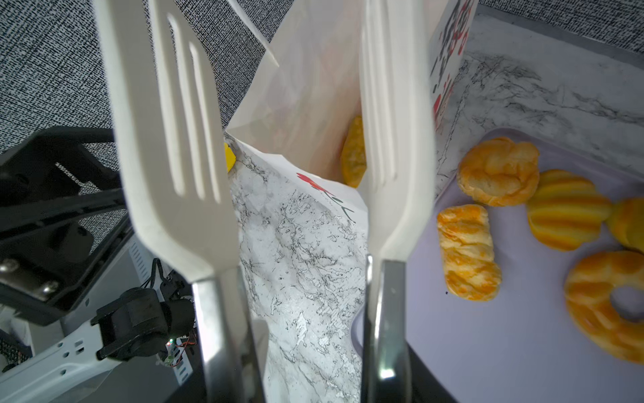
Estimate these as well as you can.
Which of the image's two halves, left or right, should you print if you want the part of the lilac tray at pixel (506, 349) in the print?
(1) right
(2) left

1

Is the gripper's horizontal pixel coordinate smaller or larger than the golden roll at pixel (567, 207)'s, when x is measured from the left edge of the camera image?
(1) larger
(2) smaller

2

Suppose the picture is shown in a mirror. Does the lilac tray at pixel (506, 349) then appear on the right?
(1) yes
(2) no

2

